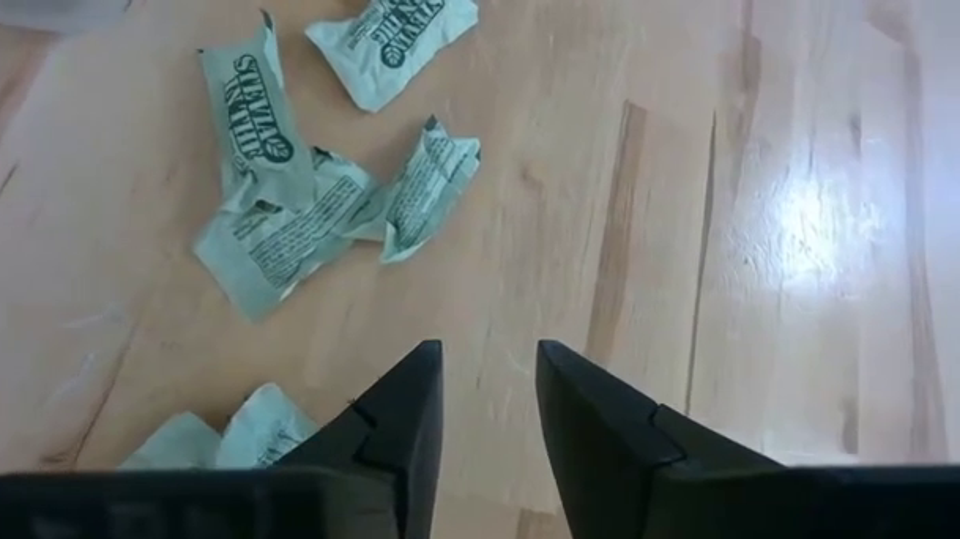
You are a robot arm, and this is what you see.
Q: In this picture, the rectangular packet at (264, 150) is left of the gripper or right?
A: left
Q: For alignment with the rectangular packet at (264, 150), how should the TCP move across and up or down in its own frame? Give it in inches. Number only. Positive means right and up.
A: (-2.4, 1.6)
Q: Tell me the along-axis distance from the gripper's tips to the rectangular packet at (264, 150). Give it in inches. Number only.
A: 1.9
